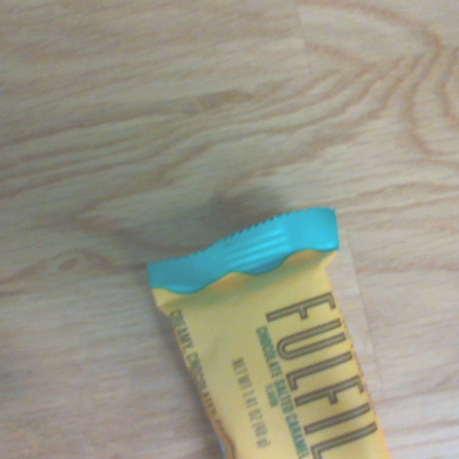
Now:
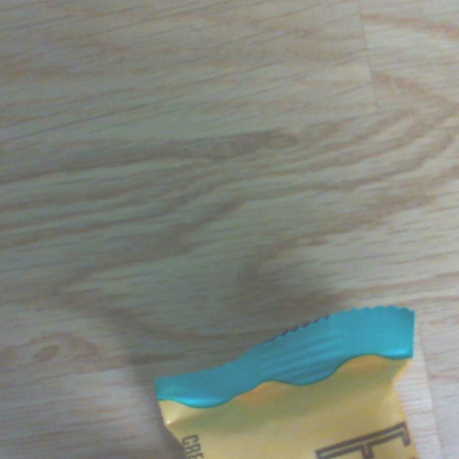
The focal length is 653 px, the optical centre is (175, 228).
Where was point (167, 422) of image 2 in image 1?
[159, 304]
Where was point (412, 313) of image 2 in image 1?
[333, 212]
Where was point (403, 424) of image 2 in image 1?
[329, 294]
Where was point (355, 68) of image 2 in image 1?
[293, 41]
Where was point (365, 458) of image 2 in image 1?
[302, 318]
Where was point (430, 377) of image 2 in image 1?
[357, 270]
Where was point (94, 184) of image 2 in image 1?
[99, 137]
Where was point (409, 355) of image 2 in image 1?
[337, 248]
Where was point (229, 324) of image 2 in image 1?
[205, 237]
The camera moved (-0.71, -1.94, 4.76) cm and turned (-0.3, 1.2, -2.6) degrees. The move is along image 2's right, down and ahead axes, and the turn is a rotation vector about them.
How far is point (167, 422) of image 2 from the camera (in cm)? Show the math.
In image 1: (159, 304)
Lens distortion: small
With the camera's turn undone = (159, 304) rotated by (0.3, -1.2, 2.6) degrees = (142, 299)
Parallax in y = 299 - 422 = -123 px
Pixels from centre = 299 - 228 = 71 px
Depth = (focal length * move down - pixels from centre * move ahead) / parallax = (653 * (-1.94) - 71 * 4.76) / (-123) = (-1266.82 - 337.96) / (-123) = -1604.78 / (-123) = 13.0 cm
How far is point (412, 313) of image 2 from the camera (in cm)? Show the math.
In image 1: (333, 212)
Lens distortion: small
With the camera's turn undone = (333, 212) rotated by (0.3, -1.2, 2.6) degrees = (319, 216)
Parallax in y = 216 - 313 = -97 px
Pixels from centre = 216 - 228 = -12 px
Depth = (focal length * move down - pixels from centre * move ahead) / parallax = (653 * (-1.94) - (-12) * 4.76) / (-97) = (-1266.82 - (-57.12)) / (-97) = -1209.7 / (-97) = 12.5 cm
